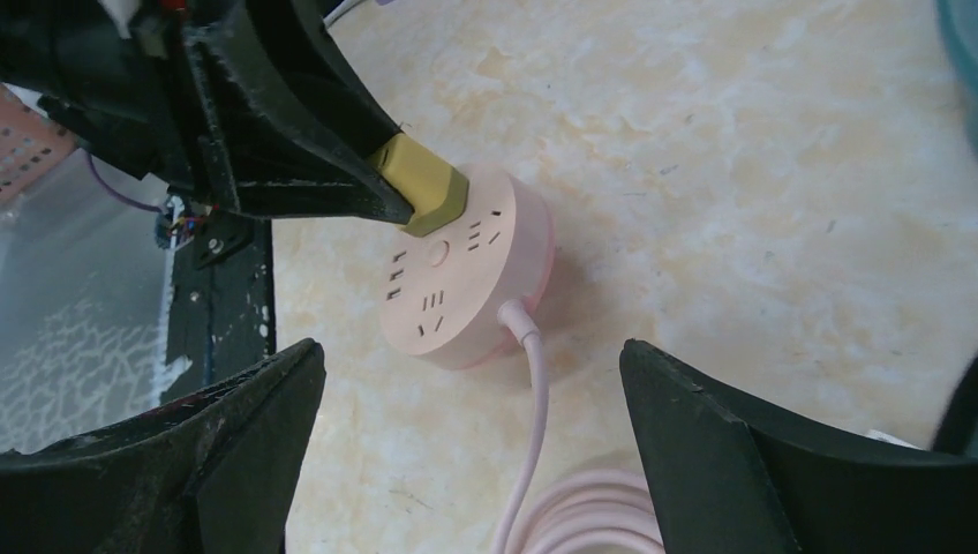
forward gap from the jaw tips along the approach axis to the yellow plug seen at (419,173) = 0.11 metres
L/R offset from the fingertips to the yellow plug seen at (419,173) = 0.03 metres left
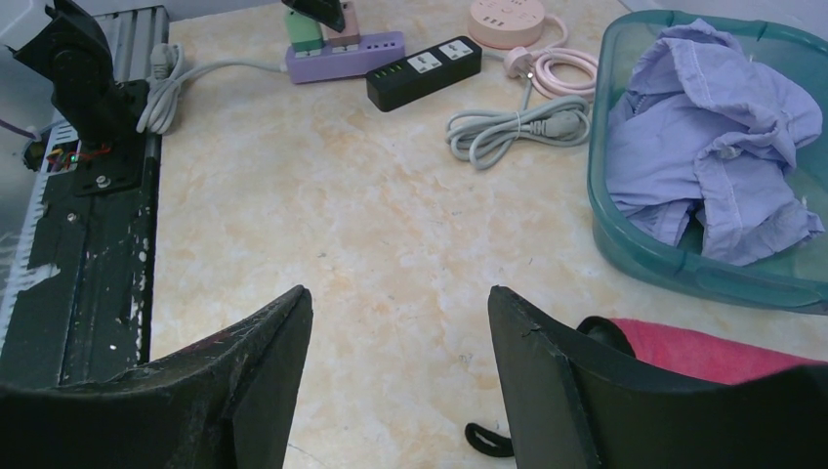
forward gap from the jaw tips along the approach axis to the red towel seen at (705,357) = 0.06 metres
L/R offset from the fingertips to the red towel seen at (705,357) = 0.24 metres right
